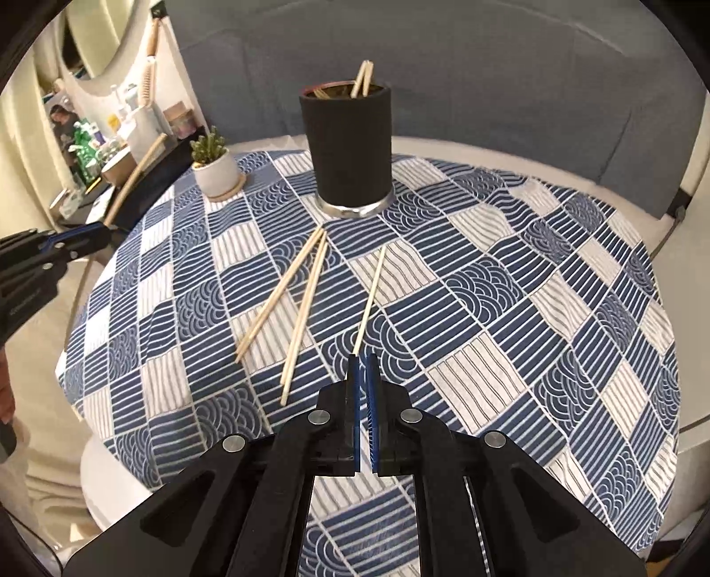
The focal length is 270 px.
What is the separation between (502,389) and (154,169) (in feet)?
2.393

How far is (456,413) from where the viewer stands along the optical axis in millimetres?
208

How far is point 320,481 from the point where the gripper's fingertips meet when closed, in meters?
0.134

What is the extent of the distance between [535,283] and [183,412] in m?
0.416

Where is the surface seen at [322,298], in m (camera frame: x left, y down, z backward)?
(0.032, 0.003, -0.286)

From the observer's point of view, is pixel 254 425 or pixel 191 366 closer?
pixel 254 425

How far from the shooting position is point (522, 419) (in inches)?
7.66

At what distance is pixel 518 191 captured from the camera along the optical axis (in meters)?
0.361

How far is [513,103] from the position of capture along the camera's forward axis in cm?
32.7

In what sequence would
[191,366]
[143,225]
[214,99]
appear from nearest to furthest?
1. [191,366]
2. [143,225]
3. [214,99]

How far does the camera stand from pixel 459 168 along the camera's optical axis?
40.1 cm

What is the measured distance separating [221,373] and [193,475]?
0.728 ft

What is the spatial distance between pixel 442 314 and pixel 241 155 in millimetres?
516

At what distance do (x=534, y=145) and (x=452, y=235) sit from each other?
0.310 m

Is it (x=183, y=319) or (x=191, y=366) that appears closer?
(x=191, y=366)

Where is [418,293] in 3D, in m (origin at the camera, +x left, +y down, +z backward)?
(-0.067, -0.002, -0.278)

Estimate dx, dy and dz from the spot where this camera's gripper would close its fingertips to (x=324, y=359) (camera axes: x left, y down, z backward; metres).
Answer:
(0.029, 0.023, -0.120)

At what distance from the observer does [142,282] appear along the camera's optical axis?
1.091ft

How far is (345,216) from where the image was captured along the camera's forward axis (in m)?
0.350

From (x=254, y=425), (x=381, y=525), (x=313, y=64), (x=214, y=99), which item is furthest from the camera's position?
(x=214, y=99)

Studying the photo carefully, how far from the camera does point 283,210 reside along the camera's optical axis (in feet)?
1.233

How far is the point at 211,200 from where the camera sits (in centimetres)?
41.6

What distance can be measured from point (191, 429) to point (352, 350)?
0.186 m

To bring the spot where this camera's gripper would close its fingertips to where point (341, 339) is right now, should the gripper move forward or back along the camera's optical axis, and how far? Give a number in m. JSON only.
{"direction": "forward", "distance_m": 0.129}

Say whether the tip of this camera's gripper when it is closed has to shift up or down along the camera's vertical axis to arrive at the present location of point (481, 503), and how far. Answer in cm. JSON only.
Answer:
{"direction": "down", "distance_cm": 1.9}

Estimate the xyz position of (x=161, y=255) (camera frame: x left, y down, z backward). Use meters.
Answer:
(0.307, -0.063, -0.353)
